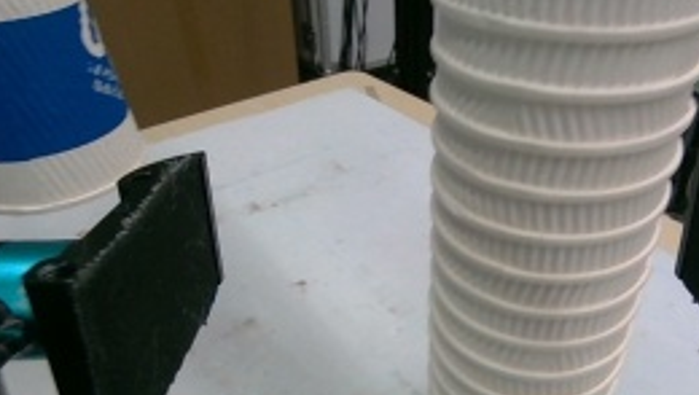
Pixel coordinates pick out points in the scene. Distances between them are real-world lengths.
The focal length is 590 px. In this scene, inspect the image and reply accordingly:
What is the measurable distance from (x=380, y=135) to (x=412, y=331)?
11.95 inches

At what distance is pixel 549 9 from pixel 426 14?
4.934 feet

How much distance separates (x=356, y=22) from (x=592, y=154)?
4.502 feet

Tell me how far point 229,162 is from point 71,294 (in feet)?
1.846

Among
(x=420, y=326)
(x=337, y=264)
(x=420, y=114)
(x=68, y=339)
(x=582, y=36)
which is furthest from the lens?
(x=420, y=114)

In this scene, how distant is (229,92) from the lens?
221.3cm

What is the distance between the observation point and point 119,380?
0.073m

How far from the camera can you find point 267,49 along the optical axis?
7.282 feet

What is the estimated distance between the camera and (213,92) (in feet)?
7.153

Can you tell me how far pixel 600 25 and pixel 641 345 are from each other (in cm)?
30.7

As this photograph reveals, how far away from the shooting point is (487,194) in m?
0.167

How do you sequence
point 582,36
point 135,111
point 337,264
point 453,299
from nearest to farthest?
point 582,36 → point 453,299 → point 337,264 → point 135,111

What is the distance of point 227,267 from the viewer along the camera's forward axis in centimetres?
46.9

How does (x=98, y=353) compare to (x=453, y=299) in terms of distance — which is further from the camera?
(x=453, y=299)

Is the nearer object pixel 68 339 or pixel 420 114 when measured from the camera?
pixel 68 339

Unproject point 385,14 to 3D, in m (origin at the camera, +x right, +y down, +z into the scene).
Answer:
(0.117, -0.566, 1.824)

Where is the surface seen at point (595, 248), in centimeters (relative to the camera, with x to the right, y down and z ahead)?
(7.2, 1.5, 16.4)

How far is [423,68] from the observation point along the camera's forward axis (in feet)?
5.309

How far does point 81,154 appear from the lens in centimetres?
25.4

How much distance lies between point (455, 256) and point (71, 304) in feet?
0.464

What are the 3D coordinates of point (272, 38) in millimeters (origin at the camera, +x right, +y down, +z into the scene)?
(-277, -587, 2216)

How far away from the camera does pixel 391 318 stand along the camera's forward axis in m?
0.409
